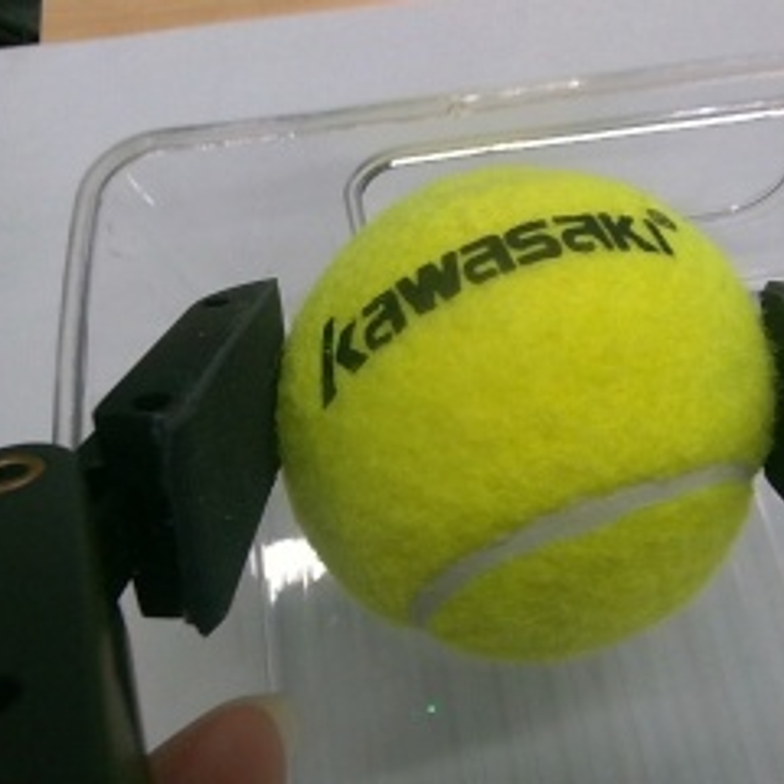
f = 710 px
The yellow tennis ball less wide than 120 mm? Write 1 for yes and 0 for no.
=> 1
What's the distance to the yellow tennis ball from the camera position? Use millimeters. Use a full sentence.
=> From where the picture was taken, the yellow tennis ball is about 64 mm away.
